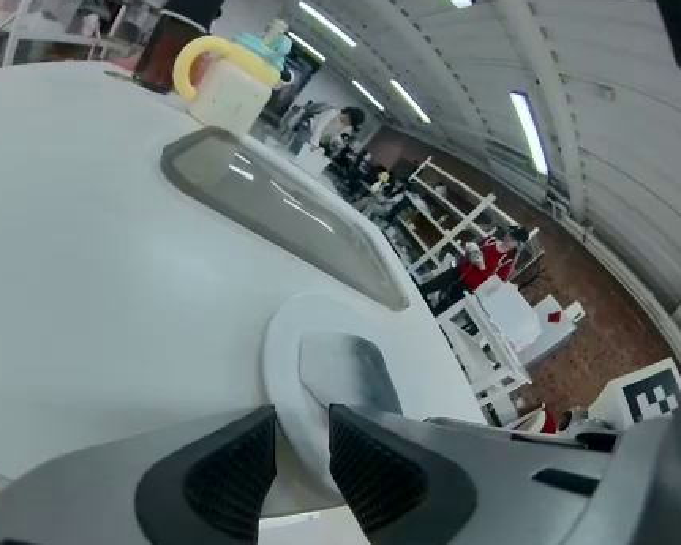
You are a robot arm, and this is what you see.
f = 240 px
est. distance the yellow-handled cup near <212, 76> to the plate near <282, 353> ... 41.6 cm
distance camera to the spot at pixel <165, 263> ... 11.9 cm
the spot at pixel <142, 84> camera depth ... 27.8 cm
the plate near <282, 353> z-depth ... 13.2 cm
the yellow-handled cup near <212, 76> camera depth ... 28.1 cm
